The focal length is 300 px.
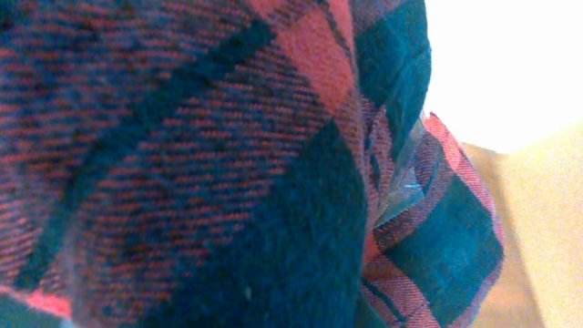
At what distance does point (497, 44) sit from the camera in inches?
17.55

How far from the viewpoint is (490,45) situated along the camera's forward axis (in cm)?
44.7

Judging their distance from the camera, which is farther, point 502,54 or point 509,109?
point 509,109

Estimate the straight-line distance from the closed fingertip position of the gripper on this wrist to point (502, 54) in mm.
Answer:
543

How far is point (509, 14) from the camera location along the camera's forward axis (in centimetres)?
40.2

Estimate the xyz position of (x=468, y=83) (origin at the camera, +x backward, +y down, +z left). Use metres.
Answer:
(-0.523, -0.142, -0.321)

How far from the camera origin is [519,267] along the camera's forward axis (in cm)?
51.2

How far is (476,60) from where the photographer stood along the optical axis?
0.475m

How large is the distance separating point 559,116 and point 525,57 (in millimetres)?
168

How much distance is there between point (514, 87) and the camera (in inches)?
21.07

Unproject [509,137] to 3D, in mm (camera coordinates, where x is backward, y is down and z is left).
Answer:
(-615, -54, -464)

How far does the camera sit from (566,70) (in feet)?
1.642

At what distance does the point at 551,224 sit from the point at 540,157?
12.7 cm

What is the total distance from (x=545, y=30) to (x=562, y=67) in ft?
0.376

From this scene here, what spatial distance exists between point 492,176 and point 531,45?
0.255 m

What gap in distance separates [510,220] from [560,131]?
0.186 metres

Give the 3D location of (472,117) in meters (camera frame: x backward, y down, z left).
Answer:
(-0.616, -0.094, -0.385)

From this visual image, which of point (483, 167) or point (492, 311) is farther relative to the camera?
point (483, 167)

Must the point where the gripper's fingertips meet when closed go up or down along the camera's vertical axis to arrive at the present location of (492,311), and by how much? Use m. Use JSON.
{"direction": "down", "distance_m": 0.197}

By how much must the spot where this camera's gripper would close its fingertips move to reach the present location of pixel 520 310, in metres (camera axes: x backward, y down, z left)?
(-0.381, 0.205, -0.376)

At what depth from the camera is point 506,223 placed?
1.800 feet

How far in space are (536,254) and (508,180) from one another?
0.477ft

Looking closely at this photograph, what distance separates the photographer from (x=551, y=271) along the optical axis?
49.8 centimetres

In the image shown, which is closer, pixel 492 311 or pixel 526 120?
pixel 492 311
